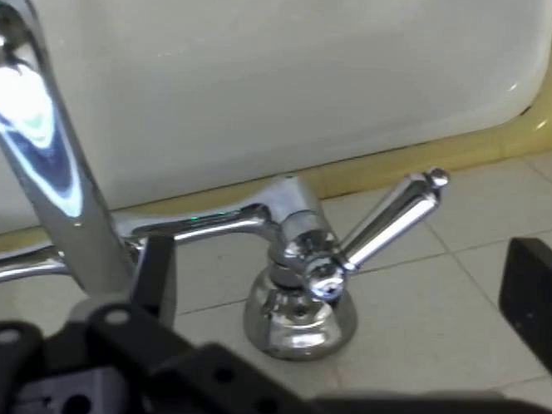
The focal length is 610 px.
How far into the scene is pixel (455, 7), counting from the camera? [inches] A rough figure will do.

Approximately 22 in.

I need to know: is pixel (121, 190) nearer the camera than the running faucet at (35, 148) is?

no

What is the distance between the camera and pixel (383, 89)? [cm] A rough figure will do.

Roughly 56 cm.

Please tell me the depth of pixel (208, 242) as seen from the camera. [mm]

465 mm from the camera.

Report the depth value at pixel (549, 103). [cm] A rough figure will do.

Its depth is about 52 cm.

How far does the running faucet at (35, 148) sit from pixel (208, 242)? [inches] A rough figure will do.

Just about 10 in.

